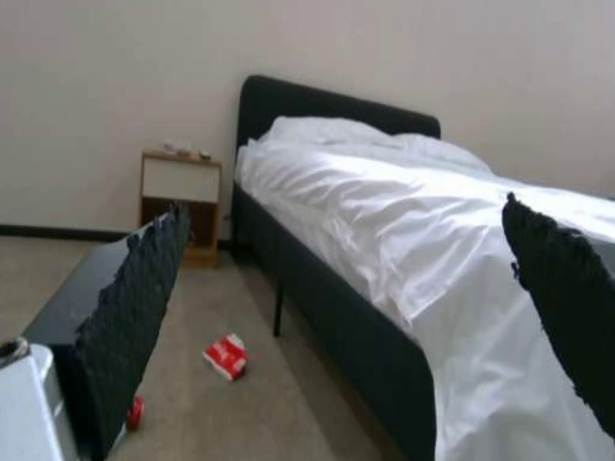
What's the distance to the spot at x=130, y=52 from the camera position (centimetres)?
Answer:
about 210.4 cm
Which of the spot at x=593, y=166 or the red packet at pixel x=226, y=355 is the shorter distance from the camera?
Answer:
the red packet at pixel x=226, y=355
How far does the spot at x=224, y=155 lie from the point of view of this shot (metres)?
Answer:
about 2.373 m
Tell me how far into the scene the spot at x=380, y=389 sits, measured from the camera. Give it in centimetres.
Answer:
about 84.5 cm
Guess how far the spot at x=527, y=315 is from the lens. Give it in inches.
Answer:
about 20.4 in
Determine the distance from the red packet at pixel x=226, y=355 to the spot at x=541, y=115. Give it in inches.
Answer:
about 124.1 in
